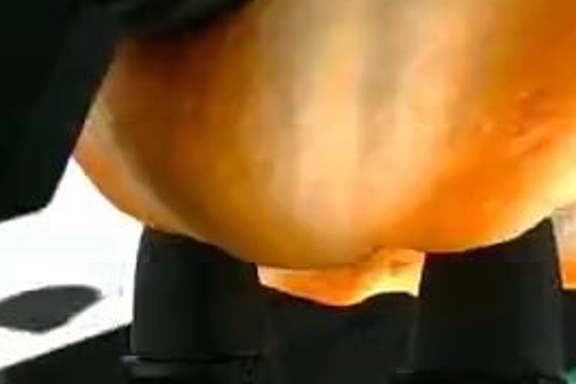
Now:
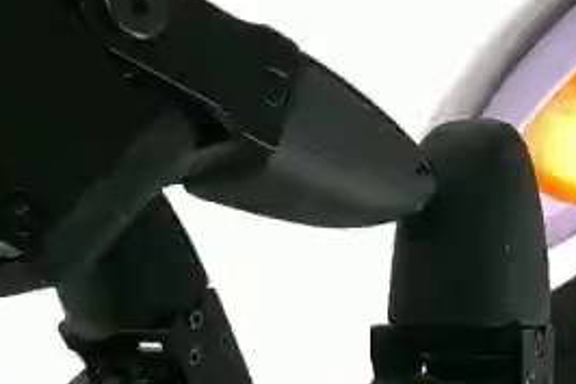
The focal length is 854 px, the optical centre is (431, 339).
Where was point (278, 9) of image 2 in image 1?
out of view
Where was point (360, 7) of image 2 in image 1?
out of view
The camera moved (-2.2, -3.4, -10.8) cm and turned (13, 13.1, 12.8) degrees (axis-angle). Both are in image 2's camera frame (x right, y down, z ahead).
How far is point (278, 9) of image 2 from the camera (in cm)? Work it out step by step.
In image 1: out of view, so can't triangulate
Depth ≈ 20.8 cm
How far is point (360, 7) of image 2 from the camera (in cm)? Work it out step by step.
In image 1: out of view, so can't triangulate
Depth ≈ 22.5 cm
